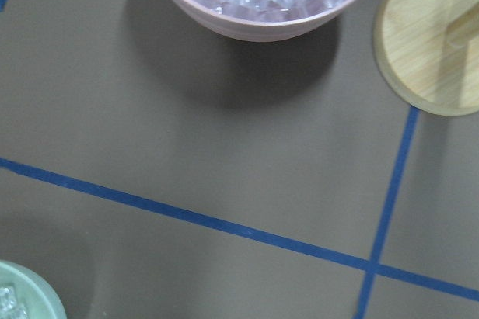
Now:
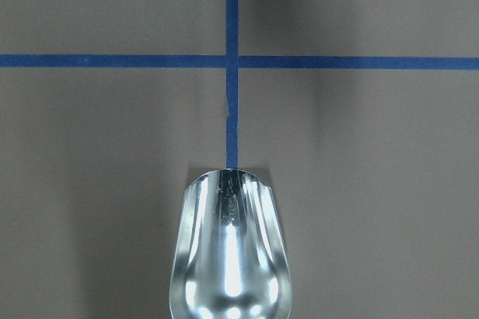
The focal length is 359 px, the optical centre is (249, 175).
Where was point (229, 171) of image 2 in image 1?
out of view
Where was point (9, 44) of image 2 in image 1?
[190, 201]
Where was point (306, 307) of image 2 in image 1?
out of view
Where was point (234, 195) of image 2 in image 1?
out of view
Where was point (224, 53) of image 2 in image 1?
[367, 257]
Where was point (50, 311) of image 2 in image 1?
out of view
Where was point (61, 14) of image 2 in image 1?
[242, 189]
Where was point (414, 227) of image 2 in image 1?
out of view
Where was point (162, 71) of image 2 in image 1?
[311, 259]
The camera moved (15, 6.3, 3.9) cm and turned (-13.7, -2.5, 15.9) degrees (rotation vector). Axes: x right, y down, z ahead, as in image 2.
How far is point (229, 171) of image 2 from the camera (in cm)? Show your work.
Same point in image 1: out of view, so can't triangulate
Depth by eye ≈ 30.3 cm
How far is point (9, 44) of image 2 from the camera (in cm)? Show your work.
Same point in image 1: (190, 201)
Lens distortion: small
Without the rotation = (190, 201) rotated by (13.7, 2.5, -15.9) degrees = (203, 129)
Disparity in x = 203 - 9 = 194 px
Pixels from centre = 203 - 249 = -46 px
Depth = (focal length * move right - pixels from centre * move ahead) / disparity = (359 * 15 - (-46) * 3.9) / 194 = (5385 - (-179.4)) / 194 = 5564.4 / 194 = 28.7 cm
